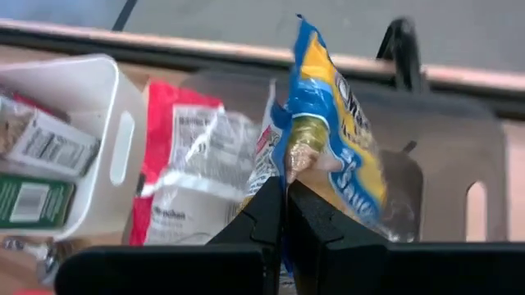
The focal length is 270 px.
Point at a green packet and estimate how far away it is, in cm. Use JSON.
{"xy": [35, 197], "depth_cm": 22.3}
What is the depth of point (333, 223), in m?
0.069
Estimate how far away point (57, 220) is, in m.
0.242
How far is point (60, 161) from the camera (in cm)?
23.5
